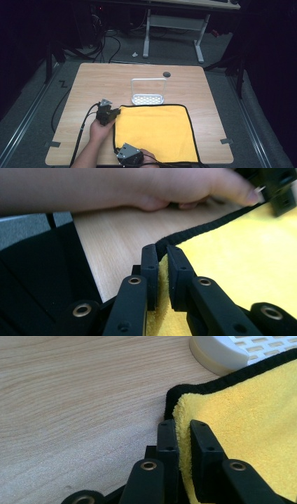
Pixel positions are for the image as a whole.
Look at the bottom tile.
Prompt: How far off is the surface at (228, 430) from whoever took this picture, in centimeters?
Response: Looks like 10.8 centimeters.

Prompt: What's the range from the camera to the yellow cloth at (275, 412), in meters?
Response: Approximately 0.128 meters.

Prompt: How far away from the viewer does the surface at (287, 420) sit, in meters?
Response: Approximately 0.127 meters.

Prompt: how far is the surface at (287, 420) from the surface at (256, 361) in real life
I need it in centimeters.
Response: Best guess: 5.8 centimeters.

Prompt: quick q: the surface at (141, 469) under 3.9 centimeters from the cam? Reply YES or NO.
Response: NO

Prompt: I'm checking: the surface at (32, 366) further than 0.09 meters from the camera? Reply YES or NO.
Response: YES

